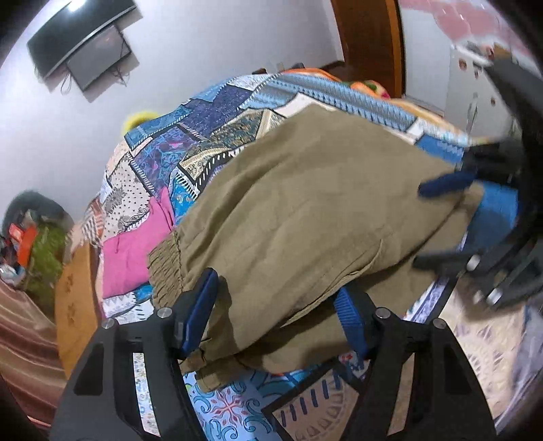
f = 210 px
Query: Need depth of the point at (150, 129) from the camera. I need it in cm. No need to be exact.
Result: approximately 58 centimetres
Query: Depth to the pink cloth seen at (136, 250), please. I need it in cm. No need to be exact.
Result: approximately 37 centimetres
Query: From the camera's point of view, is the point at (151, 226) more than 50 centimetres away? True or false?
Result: false
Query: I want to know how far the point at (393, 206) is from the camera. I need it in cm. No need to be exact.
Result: approximately 15 centimetres
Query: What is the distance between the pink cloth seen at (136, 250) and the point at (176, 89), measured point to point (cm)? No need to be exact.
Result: approximately 130 centimetres
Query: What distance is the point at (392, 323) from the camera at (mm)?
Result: approximately 64 millimetres
